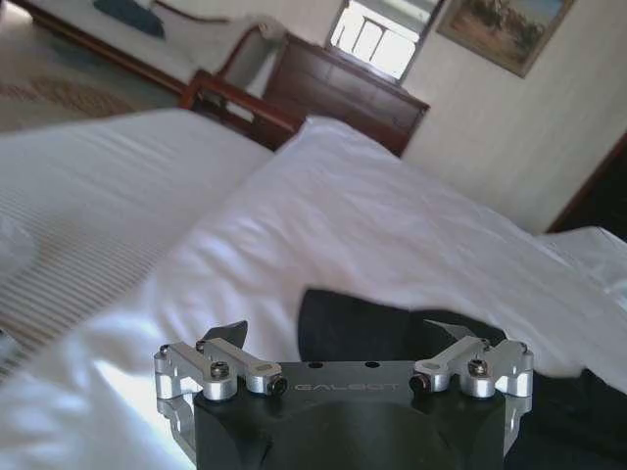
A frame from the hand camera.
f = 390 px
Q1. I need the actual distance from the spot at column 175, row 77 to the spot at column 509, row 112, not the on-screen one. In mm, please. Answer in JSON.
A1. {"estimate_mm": 2573}

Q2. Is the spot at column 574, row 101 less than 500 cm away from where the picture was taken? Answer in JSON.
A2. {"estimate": true}

